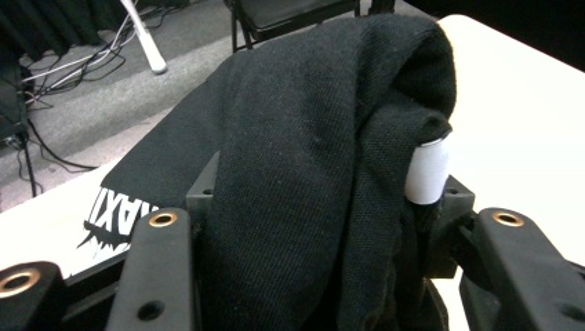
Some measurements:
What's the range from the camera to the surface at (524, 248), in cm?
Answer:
6.1 cm from the camera.
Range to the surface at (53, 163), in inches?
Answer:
48.9 in, roughly.
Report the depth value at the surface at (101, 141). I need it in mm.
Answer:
I'd estimate 1289 mm.
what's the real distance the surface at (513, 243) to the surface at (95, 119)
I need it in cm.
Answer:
I get 163.7 cm.
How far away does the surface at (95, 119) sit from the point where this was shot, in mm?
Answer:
It's 1372 mm away.
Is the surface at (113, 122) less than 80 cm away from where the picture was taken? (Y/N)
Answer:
N
